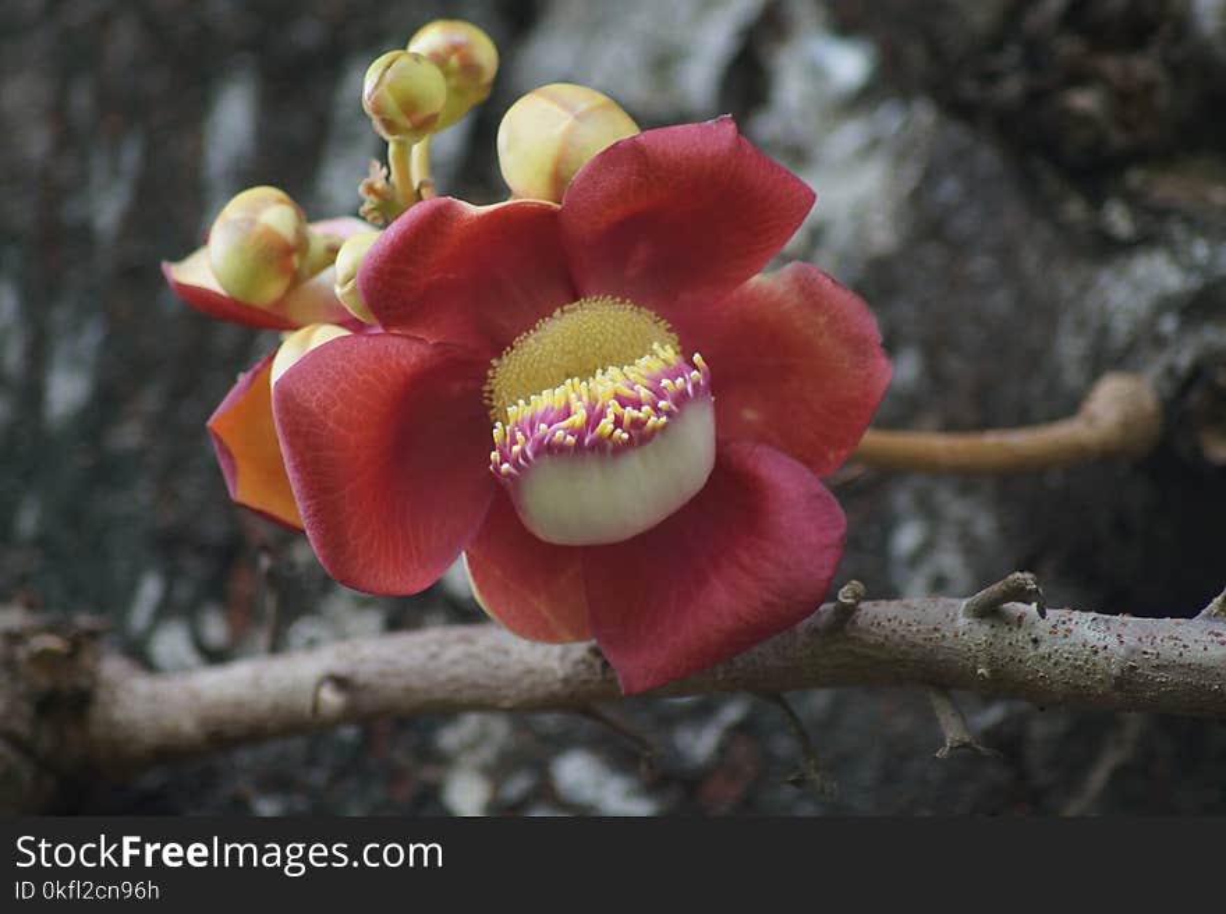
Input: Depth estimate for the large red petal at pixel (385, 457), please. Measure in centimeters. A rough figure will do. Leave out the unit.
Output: 32
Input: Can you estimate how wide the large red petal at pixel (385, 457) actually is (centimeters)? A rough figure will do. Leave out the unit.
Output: 4
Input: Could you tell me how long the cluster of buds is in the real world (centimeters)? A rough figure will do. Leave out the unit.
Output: 7
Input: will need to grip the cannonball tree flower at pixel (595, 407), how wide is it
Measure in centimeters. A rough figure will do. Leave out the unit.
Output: 9
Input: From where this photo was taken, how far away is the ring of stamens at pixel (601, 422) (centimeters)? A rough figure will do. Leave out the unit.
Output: 31
